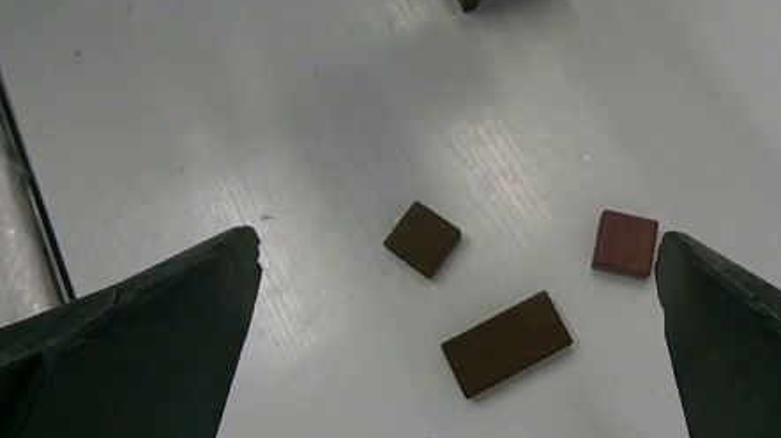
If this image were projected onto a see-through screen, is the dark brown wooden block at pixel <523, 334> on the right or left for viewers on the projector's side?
right

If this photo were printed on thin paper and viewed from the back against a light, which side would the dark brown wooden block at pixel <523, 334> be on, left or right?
left

